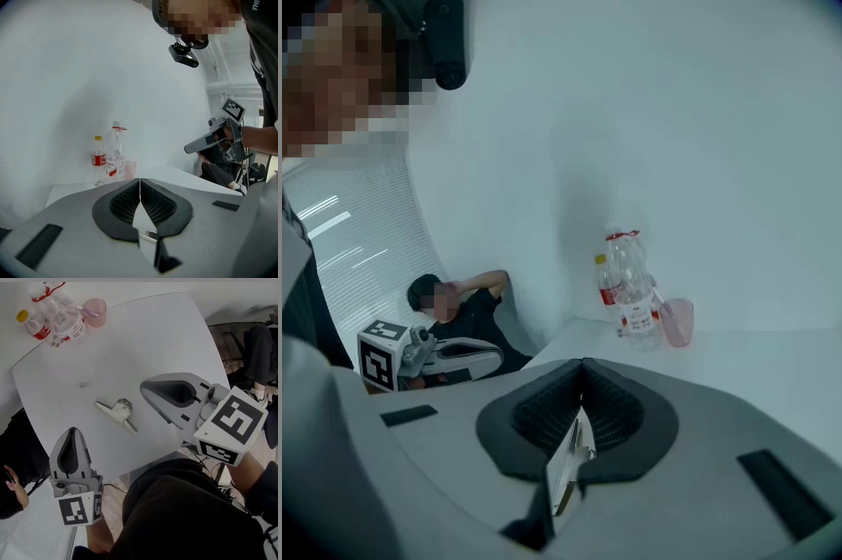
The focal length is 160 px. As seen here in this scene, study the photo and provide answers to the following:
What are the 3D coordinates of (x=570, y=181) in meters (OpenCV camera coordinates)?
(0.016, -0.255, 0.387)

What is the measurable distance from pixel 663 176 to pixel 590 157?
0.17 metres

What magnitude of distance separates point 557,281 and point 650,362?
402 mm

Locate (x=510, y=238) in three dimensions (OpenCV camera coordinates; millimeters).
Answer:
(-226, -176, 697)

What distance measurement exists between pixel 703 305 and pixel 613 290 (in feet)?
0.70

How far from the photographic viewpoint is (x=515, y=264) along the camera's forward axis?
29.56 inches

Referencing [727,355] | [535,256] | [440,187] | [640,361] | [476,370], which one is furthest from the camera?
[440,187]

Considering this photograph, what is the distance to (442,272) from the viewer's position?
3.553 ft

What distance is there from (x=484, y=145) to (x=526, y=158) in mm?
308

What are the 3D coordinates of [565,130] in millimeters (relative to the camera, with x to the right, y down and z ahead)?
(-1, -367, 324)

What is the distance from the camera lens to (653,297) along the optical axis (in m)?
0.32

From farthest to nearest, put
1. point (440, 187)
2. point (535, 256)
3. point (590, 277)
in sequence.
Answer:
point (440, 187) → point (535, 256) → point (590, 277)

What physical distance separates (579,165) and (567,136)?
86mm

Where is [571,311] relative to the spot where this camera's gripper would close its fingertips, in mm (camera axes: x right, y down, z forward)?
(28, 74, 528)

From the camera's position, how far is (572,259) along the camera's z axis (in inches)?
20.04

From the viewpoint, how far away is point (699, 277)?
271 mm

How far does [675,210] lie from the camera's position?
254 millimetres

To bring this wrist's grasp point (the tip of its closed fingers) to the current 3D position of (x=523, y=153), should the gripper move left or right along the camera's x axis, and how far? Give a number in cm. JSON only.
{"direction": "left", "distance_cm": 13.6}

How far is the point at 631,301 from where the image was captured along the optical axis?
324mm

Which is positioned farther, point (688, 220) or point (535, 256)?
point (535, 256)

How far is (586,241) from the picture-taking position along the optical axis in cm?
43.9

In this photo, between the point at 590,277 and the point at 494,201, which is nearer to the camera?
the point at 590,277

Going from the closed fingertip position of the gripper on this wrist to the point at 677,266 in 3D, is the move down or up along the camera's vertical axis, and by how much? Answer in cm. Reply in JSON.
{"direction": "up", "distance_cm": 8.0}

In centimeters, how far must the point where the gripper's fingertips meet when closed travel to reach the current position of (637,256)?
28.7

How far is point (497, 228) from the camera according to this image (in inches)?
28.78

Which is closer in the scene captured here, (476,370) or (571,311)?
(476,370)

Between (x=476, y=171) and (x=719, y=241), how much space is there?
966 millimetres
